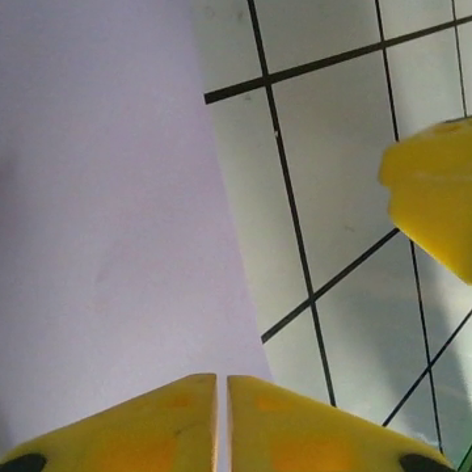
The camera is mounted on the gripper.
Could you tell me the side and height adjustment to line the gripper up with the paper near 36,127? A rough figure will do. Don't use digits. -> left: five centimetres, up: three centimetres
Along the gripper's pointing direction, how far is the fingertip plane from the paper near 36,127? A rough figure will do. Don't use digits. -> seven centimetres
